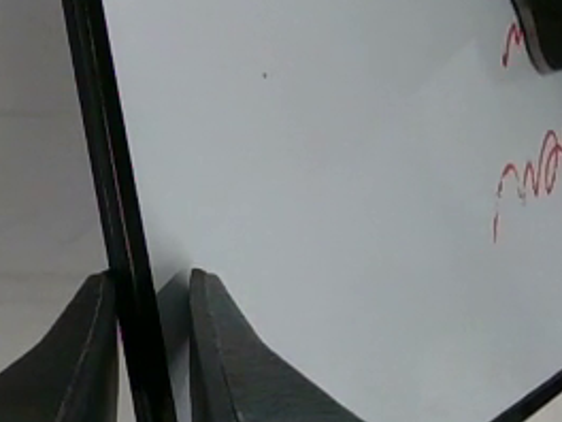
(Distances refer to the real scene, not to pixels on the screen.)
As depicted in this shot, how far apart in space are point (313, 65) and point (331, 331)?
63 mm

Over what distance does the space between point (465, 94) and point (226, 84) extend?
4.02 inches

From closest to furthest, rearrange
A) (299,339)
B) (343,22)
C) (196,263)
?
(196,263) → (299,339) → (343,22)

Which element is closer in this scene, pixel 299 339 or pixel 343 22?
pixel 299 339

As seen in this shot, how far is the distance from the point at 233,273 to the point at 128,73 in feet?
0.148

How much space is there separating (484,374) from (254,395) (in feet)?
0.535

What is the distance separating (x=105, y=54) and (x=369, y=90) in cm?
8.4

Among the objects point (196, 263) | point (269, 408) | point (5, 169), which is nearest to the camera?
point (269, 408)

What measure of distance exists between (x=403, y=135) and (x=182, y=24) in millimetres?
80

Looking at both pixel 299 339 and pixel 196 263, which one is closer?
pixel 196 263

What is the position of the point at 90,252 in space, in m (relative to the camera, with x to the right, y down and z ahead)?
(-0.079, 0.017, 0.340)

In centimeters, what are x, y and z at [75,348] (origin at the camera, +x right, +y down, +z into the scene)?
(-2.6, 1.7, 10.3)

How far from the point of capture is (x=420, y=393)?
21.8cm

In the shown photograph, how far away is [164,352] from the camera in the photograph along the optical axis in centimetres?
15.3

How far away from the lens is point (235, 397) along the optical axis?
91 millimetres

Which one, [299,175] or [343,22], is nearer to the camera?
[299,175]

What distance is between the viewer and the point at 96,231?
0.341m

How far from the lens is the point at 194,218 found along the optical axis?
16.4cm

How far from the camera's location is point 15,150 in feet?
1.093

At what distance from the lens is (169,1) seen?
0.168 m

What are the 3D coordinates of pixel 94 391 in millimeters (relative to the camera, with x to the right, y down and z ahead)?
(-21, 20, 93)

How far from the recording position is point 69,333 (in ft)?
0.359

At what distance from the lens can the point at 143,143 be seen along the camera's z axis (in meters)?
0.157
